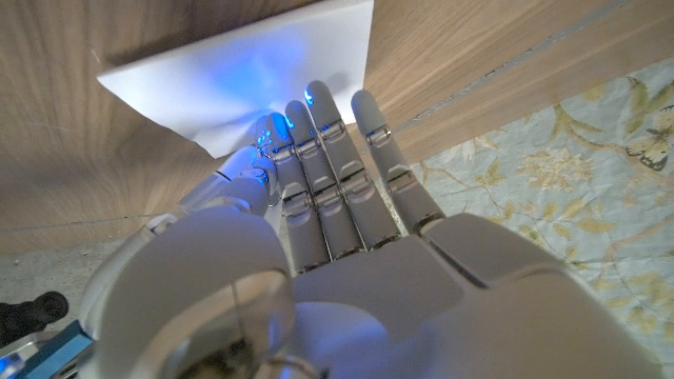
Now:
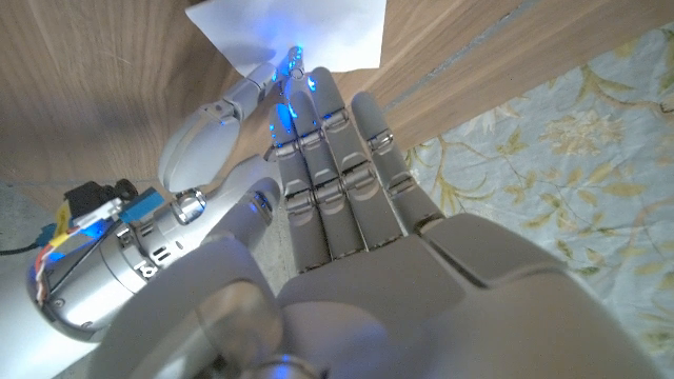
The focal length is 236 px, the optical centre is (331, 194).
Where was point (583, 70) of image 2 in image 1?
[556, 109]
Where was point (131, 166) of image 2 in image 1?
[83, 211]
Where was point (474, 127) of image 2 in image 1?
[455, 155]
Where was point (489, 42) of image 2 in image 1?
[473, 92]
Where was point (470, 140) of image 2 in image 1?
[450, 167]
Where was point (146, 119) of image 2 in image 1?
[98, 174]
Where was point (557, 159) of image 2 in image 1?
[533, 192]
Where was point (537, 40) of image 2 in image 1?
[518, 89]
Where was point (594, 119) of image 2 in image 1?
[567, 157]
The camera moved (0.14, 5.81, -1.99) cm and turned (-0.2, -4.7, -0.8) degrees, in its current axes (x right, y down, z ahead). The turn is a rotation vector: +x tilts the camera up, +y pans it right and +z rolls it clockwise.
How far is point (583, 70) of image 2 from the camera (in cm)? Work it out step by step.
Match in image 1: (556, 109)
Lens distortion: small, but non-square pixels can throw off triangulation
Depth ≈ 38.5 cm
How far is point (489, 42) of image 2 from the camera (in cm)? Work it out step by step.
Match in image 1: (473, 92)
Lens distortion: small, but non-square pixels can throw off triangulation
Depth ≈ 27.9 cm
